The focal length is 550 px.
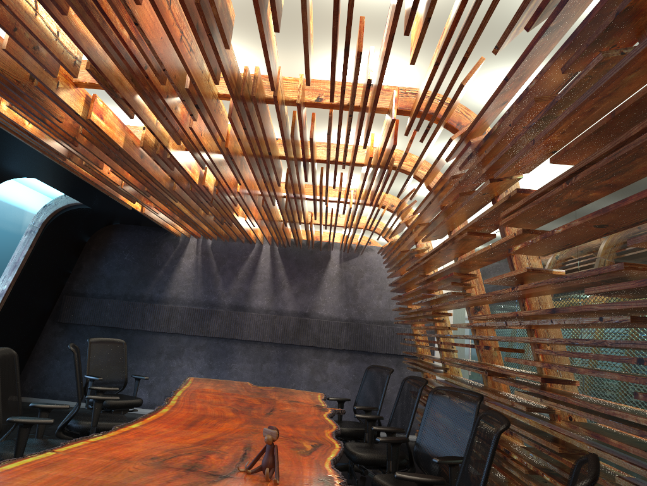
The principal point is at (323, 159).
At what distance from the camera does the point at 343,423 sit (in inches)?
249

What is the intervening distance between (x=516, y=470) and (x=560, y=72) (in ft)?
9.26

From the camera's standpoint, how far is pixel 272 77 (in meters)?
3.15

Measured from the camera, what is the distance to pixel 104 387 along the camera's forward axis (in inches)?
223

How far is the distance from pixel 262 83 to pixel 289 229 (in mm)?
5621

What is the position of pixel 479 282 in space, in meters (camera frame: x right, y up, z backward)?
(1.38, -1.08, -4.88)

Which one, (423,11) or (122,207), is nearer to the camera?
(423,11)

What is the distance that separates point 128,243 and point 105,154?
5.35 meters

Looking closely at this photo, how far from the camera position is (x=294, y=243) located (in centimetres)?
993

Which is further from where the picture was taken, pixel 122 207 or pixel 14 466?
pixel 122 207

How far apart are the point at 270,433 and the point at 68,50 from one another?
2.46m

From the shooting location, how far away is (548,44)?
2434mm

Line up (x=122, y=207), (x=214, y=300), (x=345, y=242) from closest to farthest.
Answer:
(x=122, y=207), (x=345, y=242), (x=214, y=300)

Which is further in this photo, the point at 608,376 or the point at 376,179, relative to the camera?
the point at 376,179

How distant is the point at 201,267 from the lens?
9799 millimetres

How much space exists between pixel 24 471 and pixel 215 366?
704 cm

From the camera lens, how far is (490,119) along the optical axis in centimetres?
332

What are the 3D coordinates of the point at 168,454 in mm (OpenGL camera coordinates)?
(-884, -1675, -3160)

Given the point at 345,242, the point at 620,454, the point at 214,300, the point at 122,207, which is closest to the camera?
the point at 620,454

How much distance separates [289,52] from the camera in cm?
423

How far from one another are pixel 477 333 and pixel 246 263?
18.9 ft

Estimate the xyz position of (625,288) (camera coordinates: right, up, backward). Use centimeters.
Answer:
(110, -47, -201)

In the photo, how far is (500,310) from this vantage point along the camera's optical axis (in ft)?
23.0
